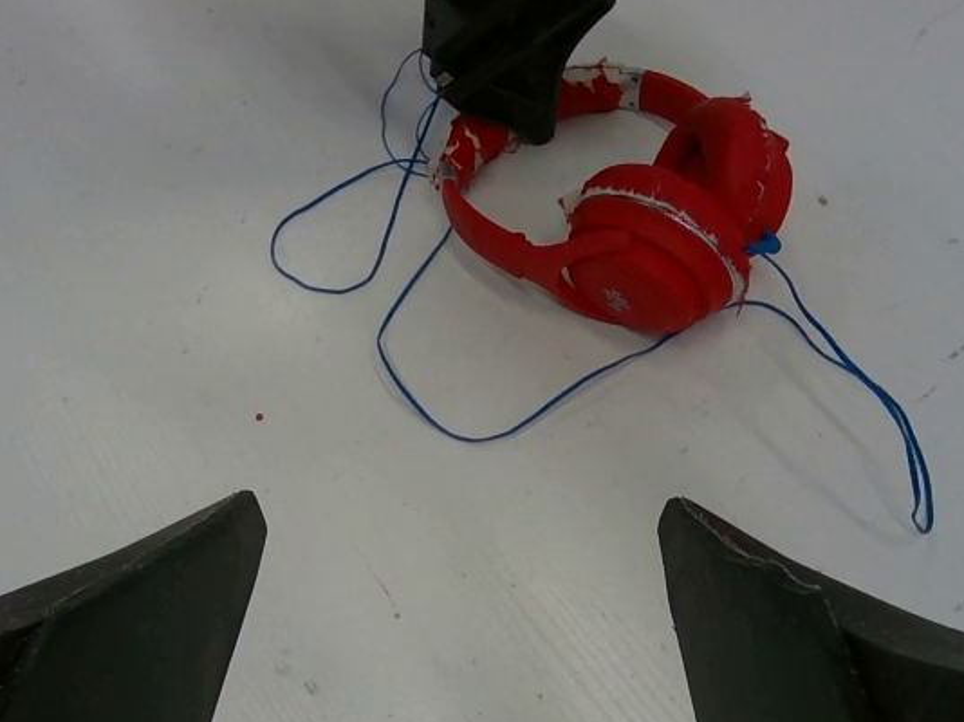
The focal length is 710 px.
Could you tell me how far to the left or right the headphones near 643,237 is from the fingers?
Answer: 7.4 centimeters right to line up with the headphones near 643,237.
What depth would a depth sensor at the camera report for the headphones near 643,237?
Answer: 31.6 centimeters from the camera.
